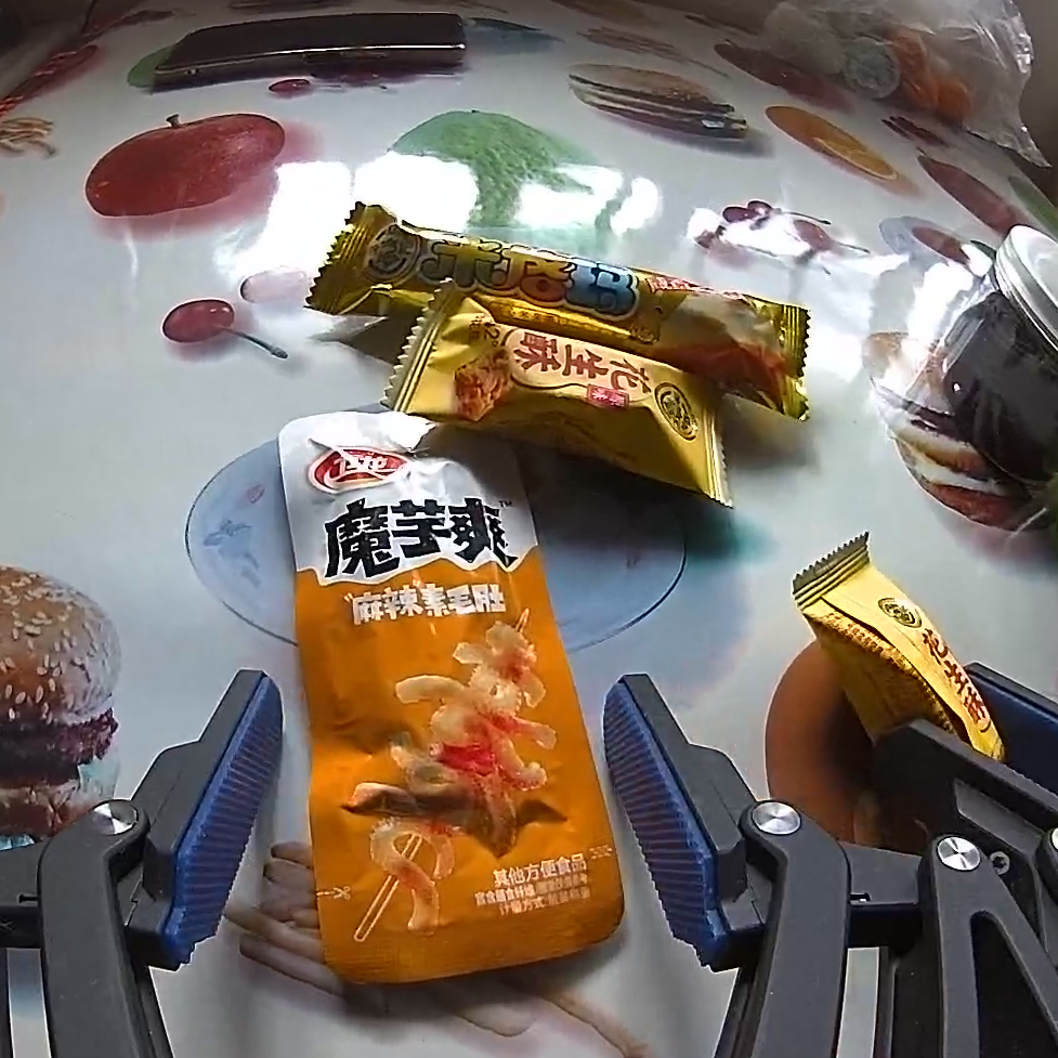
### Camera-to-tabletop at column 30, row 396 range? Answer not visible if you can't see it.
160 millimetres

